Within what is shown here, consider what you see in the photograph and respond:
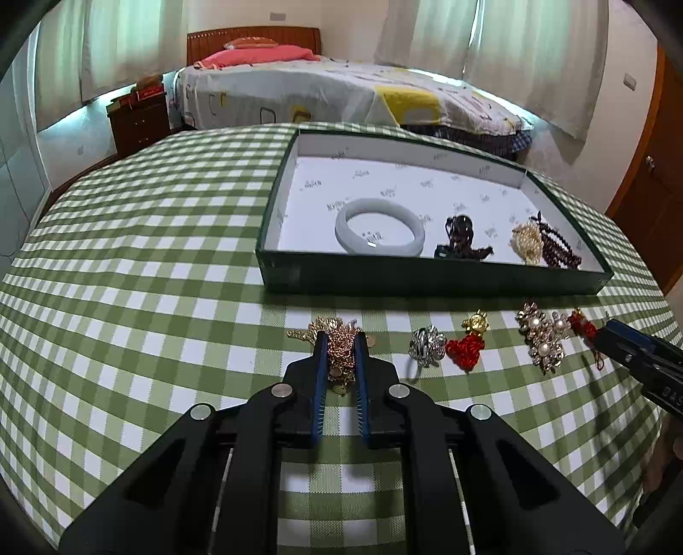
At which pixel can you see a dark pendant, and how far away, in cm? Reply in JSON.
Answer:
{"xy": [460, 240], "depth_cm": 19.5}

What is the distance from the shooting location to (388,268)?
0.140 m

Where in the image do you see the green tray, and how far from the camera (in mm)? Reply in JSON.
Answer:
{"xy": [427, 280], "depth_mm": 150}

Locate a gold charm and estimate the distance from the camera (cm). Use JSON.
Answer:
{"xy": [467, 347], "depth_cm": 13.3}

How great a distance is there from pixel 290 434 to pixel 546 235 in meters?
0.306

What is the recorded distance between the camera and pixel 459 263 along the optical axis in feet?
0.452

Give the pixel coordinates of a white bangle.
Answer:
(380, 233)

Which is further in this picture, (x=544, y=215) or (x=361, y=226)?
(x=544, y=215)

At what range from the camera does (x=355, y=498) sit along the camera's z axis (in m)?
0.084

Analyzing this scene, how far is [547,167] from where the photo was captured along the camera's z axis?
1.201 metres

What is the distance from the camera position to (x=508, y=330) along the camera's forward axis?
0.499 feet

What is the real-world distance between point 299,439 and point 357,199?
0.616ft

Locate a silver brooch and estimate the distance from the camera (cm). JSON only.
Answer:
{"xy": [425, 352], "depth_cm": 13.2}

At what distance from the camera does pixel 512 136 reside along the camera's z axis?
1.017m

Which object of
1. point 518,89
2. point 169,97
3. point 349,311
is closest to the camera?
point 349,311

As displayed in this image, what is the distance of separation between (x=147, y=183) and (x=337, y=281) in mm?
273

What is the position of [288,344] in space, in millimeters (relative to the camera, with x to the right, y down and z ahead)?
(-28, 36, 134)

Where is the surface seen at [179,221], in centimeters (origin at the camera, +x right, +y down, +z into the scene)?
(-14.0, -4.7, 19.4)

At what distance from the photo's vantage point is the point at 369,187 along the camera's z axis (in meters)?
0.250

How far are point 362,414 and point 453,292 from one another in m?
0.118

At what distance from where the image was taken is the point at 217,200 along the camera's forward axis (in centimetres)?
21.7

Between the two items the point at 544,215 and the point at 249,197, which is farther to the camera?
the point at 544,215
